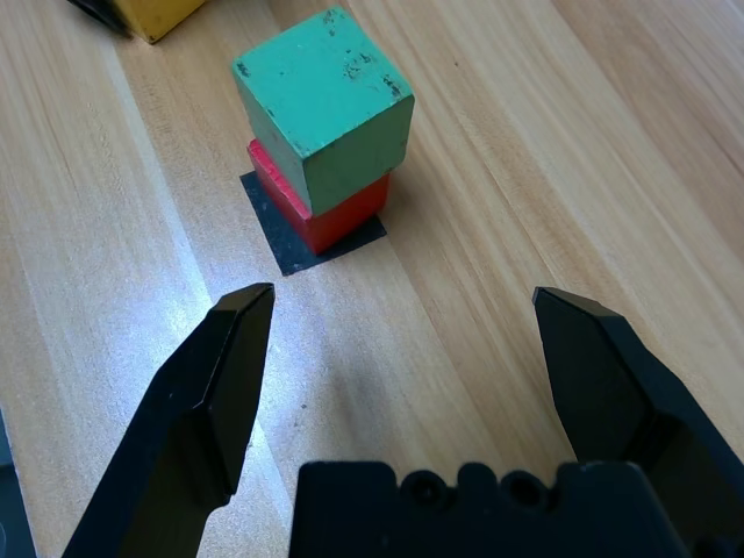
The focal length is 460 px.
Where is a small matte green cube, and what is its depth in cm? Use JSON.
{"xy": [323, 105], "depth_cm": 13.4}
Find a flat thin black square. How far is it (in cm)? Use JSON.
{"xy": [287, 248], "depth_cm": 20.4}
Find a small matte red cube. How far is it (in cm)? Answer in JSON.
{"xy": [338, 210], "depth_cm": 17.7}
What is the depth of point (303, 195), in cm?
15.5
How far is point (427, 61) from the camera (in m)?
0.236
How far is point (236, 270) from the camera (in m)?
0.200
